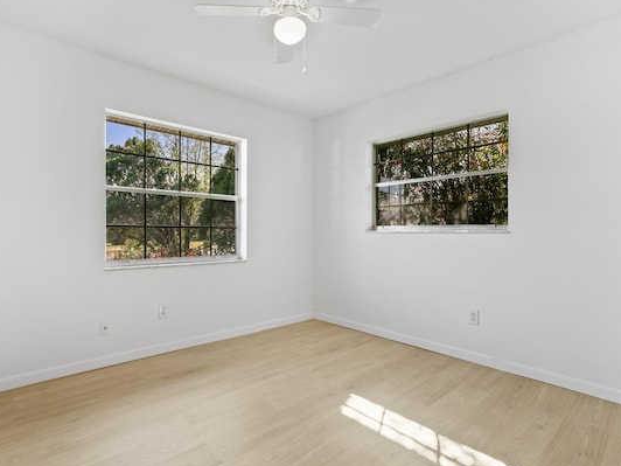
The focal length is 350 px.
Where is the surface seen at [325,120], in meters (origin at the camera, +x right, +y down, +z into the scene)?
(0.17, -1.41, 4.48)

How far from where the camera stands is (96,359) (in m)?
2.79

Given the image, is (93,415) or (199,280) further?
(199,280)

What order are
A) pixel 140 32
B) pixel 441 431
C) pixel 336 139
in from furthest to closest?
1. pixel 336 139
2. pixel 140 32
3. pixel 441 431

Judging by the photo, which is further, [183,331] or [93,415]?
[183,331]

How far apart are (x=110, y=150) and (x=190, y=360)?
1965mm

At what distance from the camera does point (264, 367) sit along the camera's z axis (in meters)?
2.93

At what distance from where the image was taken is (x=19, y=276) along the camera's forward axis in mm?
2431

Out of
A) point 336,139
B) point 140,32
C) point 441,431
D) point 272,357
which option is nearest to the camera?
point 441,431

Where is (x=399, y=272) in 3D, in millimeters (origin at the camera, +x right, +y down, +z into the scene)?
(913, 411, 3704)

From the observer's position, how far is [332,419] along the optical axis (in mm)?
2126

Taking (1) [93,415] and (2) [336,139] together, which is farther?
(2) [336,139]

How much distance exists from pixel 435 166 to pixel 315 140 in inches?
65.3

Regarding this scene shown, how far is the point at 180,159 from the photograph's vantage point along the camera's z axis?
11.3 feet

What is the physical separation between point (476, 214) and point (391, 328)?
1427 millimetres

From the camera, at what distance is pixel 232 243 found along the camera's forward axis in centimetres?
389

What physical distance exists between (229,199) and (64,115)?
164 centimetres

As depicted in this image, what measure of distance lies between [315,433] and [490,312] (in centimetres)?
190

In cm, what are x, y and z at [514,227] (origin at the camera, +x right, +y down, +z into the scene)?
(164, -5, 295)

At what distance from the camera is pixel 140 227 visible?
3136 mm

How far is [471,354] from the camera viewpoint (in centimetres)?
317

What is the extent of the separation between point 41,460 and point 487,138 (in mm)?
3819

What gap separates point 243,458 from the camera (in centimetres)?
173
